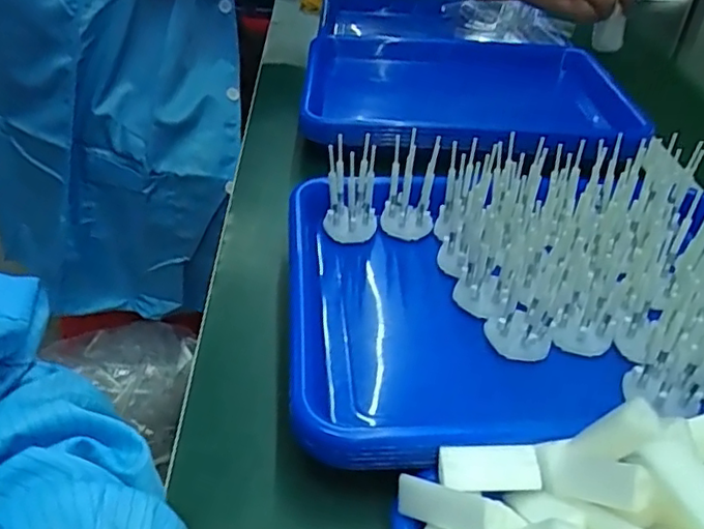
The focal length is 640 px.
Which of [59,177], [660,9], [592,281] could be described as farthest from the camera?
[660,9]

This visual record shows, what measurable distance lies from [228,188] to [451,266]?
61.0cm

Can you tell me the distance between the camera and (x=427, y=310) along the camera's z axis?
434mm

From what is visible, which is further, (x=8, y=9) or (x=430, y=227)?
(x=8, y=9)

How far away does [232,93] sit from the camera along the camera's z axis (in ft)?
3.235

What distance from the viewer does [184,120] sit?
97.3cm

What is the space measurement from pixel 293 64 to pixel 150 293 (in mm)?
513

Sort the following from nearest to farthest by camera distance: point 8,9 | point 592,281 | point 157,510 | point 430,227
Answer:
point 157,510 → point 592,281 → point 430,227 → point 8,9

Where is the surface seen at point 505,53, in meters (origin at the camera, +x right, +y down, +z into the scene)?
(0.187, -0.257, 0.786)

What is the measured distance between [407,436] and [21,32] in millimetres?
875

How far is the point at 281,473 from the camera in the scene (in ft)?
1.146

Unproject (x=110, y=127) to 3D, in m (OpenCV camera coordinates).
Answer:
(-0.368, -0.208, 0.960)

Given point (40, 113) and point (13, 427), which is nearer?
point (13, 427)

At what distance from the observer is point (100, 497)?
0.231 metres

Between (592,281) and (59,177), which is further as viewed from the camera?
(59,177)

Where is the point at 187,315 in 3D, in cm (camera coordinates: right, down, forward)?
(-29.4, 9.0, 114.1)

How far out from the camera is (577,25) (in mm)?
880

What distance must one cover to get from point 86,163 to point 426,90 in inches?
21.56

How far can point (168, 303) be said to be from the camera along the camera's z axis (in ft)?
3.723

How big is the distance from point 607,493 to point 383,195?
0.287 metres

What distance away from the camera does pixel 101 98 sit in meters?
0.949

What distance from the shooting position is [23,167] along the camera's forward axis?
1.039m

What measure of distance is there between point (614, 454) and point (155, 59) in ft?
2.879
